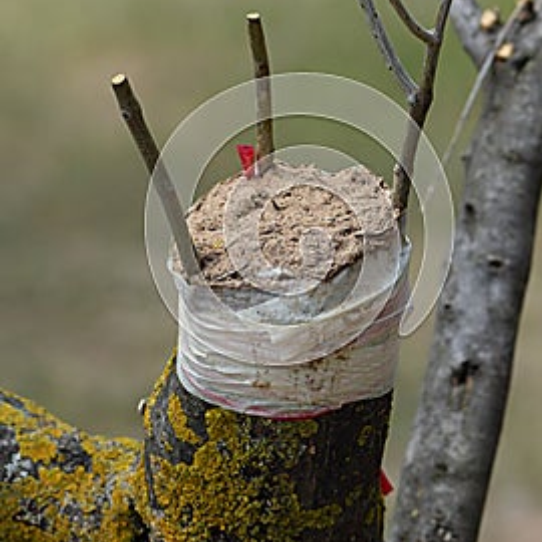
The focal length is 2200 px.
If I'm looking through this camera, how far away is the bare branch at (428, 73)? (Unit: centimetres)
The scene depth at the bare branch at (428, 73) is 102.2cm.
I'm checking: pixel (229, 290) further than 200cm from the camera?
No.
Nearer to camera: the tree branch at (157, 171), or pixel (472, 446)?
In the depth comparison of the tree branch at (157, 171) and pixel (472, 446), the closer one is the tree branch at (157, 171).
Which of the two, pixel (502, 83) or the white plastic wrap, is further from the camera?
Checking pixel (502, 83) against the white plastic wrap, the farther from the camera turns out to be pixel (502, 83).
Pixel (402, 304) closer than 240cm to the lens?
Yes.
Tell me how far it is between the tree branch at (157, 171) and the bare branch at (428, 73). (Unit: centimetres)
From the tree branch at (157, 171) to the bare branch at (428, 73) it is 13.4cm.
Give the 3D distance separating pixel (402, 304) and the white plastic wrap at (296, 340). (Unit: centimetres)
Pixel (402, 304) and the white plastic wrap at (296, 340) sit about 6.0cm from each other.
